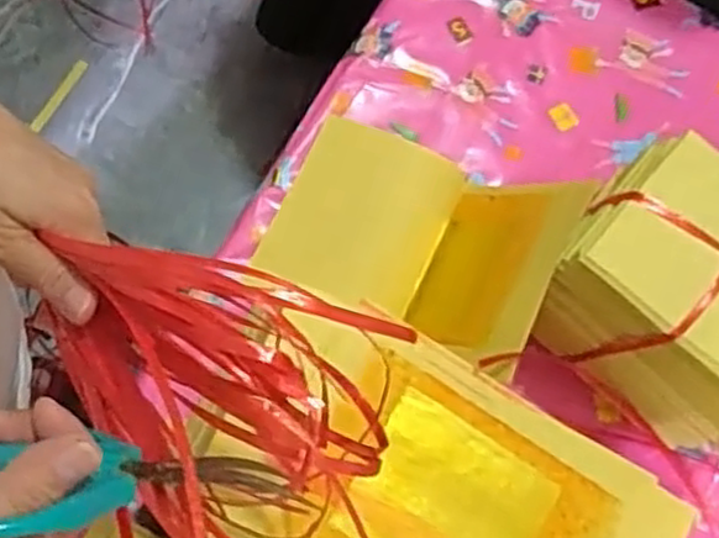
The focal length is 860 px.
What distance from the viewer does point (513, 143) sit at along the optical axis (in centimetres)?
70.8

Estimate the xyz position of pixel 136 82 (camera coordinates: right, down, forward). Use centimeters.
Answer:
(-38.3, -32.3, 143.3)

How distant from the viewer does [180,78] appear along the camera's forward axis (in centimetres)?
144.8

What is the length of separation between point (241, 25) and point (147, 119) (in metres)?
0.238

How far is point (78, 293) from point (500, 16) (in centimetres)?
49.0

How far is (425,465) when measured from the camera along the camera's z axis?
512 mm

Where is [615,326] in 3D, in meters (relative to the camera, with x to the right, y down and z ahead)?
(0.158, 0.036, 0.592)

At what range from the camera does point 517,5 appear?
0.729 m

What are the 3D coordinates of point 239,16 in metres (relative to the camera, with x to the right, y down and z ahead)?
(-0.212, -0.442, 1.480)

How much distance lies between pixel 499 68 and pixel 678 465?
323mm

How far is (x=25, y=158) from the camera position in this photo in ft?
1.158

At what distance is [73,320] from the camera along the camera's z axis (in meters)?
0.350

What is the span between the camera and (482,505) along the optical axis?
0.514 meters

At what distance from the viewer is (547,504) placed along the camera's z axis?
52.2 centimetres

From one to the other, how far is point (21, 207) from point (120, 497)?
0.439 ft

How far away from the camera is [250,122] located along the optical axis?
1.451m
